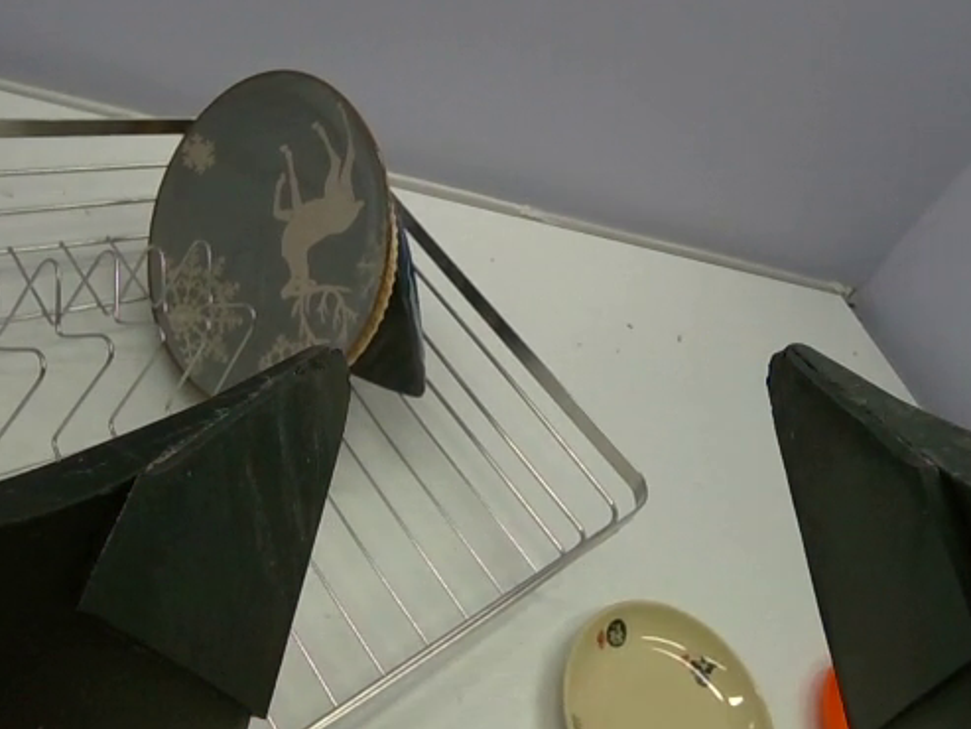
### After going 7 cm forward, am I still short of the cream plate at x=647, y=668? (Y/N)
N

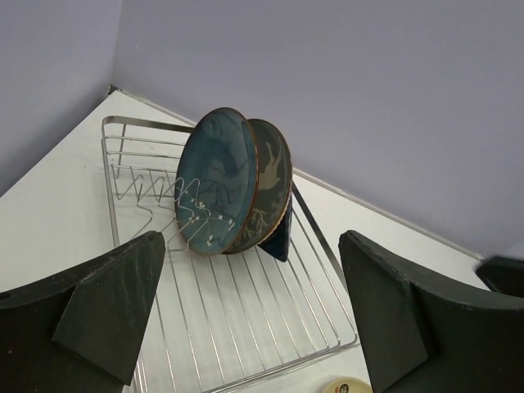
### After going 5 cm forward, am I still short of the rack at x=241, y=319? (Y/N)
Y

